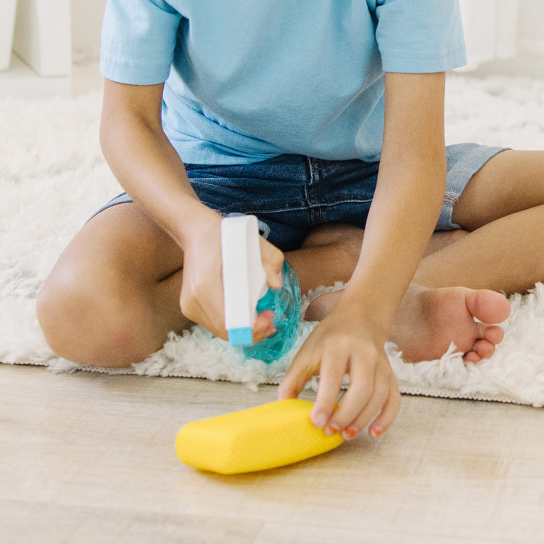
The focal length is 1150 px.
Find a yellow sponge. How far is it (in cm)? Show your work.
Pixel: (254, 438)
Edge pixels: (175, 448), (339, 434)
Span in the image = sqrt((339 - 175)^2 + (448 - 434)^2) = 165 px
Physical span: about 13.4 cm
Depth = focal length * physical span / span in the image = 1150 * 13.4 / 165 = 93.4 cm
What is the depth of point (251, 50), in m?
1.124
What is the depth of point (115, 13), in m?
1.119
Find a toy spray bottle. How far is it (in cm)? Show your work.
Pixel: (256, 292)
Edge pixels: (233, 217), (276, 359)
Span in the image = sqrt((276 - 233)^2 + (359 - 217)^2) = 148 px
Physical span: about 11.6 cm
Depth = focal length * physical span / span in the image = 1150 * 11.6 / 148 = 90.1 cm
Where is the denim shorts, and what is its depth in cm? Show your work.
Pixel: (313, 190)
Edge pixels: (93, 216), (502, 149)
Span in the image = sqrt((502 - 93)^2 + (216 - 149)^2) = 414 px
Physical span: about 46.0 cm
Depth = focal length * physical span / span in the image = 1150 * 46.0 / 414 = 127.8 cm
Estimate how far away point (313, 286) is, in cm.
127.5
